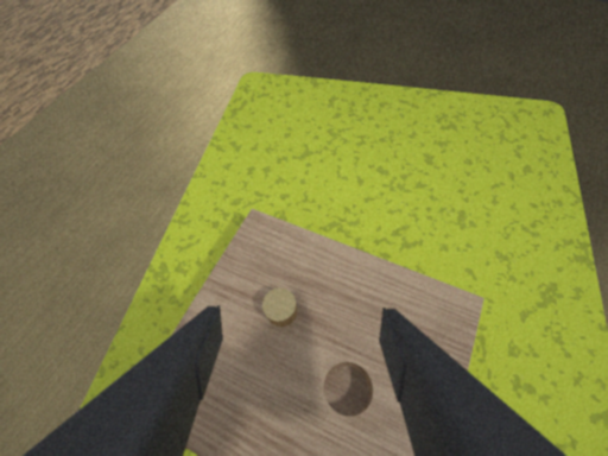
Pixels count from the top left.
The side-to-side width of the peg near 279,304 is 1.9 cm.
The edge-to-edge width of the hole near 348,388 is 2.6 cm.
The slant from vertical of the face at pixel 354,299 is 90 deg.
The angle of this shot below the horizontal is 61 deg.
